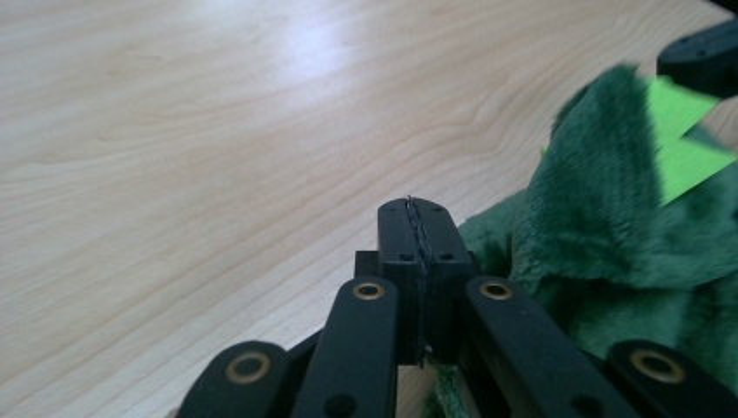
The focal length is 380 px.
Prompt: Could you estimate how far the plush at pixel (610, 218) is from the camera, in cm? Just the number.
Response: 10.0

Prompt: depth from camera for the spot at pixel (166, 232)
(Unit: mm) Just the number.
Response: 183

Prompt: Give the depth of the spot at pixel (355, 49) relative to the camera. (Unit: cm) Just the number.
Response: 27.7

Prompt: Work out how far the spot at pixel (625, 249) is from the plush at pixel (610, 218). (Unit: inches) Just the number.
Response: 0.7

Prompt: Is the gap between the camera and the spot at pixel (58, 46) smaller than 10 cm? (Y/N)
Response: N.

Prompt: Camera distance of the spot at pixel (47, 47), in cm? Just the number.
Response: 24.3

